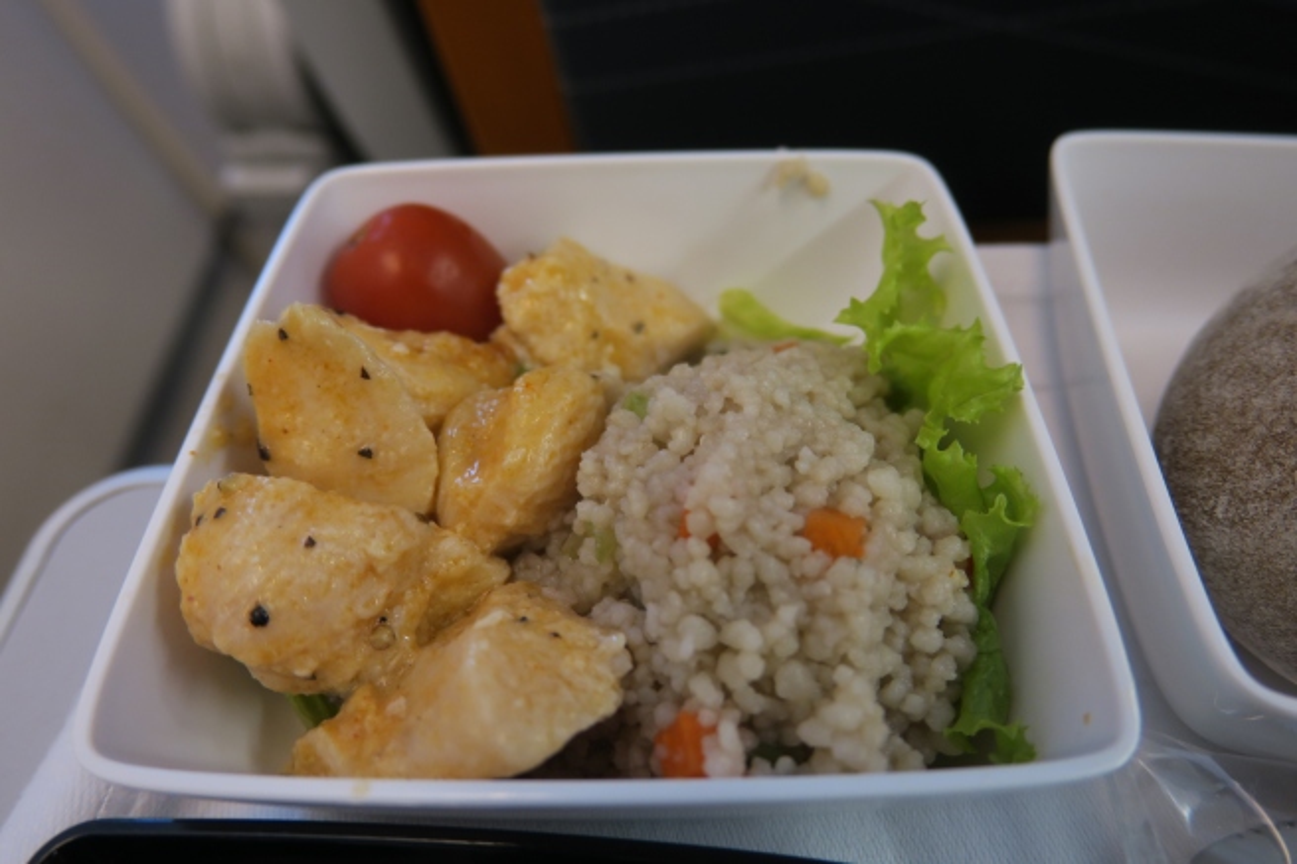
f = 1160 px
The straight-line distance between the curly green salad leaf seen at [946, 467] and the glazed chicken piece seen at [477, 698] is 6.9 cm.
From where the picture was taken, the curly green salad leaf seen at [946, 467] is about 15.5 cm away.
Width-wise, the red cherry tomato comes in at 2.7 cm.
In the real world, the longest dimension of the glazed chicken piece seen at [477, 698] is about 4.1 cm.
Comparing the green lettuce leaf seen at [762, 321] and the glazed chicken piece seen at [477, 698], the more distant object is the green lettuce leaf.
